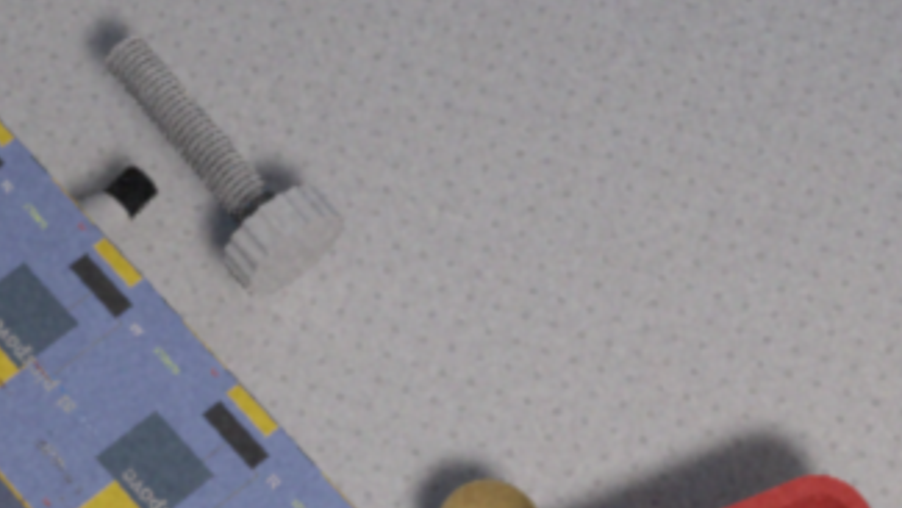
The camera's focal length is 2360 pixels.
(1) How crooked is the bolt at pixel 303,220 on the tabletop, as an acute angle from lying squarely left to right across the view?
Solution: 51°
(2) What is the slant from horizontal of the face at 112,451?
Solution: 0°
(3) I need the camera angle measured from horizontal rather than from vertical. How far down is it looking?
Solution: 64°
